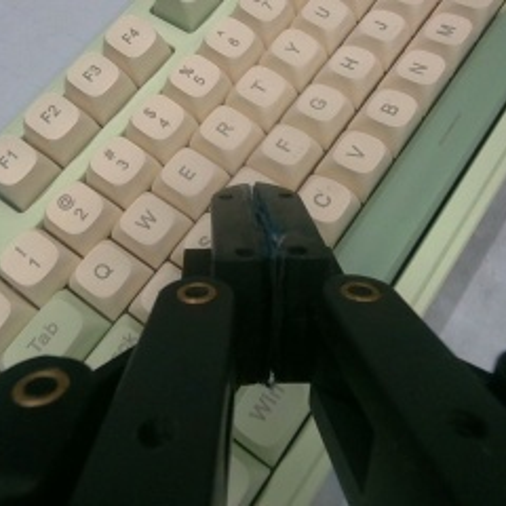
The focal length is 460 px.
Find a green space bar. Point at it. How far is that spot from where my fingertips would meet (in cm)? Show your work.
Where the fingertips would meet: pixel (248, 233), depth ≈ 10.8 cm
Green space bar: pixel (456, 131), depth ≈ 13.4 cm
Forward = object depth − fingertip depth = 13.4 − 10.8 = 2.6 cm
Right of the fingertips ≈ 6.3 cm
Down from the fingertips ≈ -3.1 cm
Straight-line distance = √(forward² + right² + down²) = √(2.6² + 6.3² + (-3.1)²) = 7.5 cm
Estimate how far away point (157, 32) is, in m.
0.152
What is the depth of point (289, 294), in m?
0.083
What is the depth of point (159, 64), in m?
0.155
